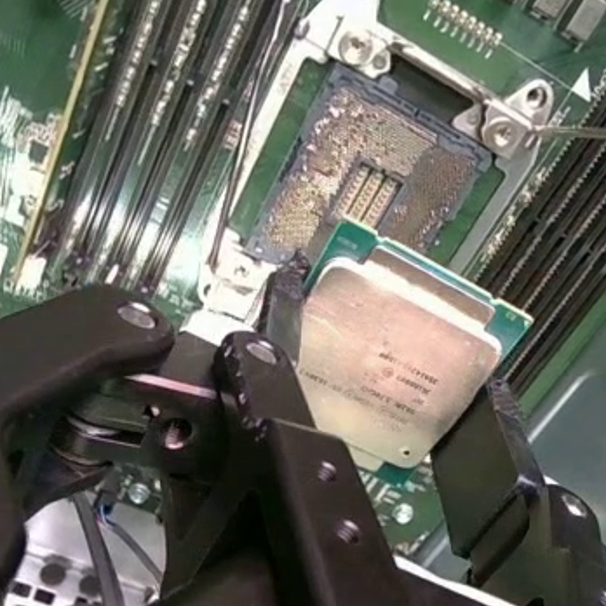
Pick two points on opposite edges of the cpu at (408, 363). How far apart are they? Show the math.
Real size ≈ 4.3 cm
Edges: (301, 302), (472, 400)
Size in the image = sqrt((472 - 301)^2 + (400 - 302)^2) = 197 px
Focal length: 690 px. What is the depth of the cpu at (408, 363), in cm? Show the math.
Depth = focal length * real size / size in the image = 690 * 4.3 / 197 = 15.1 cm
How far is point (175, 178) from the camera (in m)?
0.20
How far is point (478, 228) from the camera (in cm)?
20.7
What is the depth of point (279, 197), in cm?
19.9
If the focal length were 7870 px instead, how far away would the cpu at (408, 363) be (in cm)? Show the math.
Depth = focal length * real size / size in the image = 7870 * 4.3 / 197 = 171.8 cm
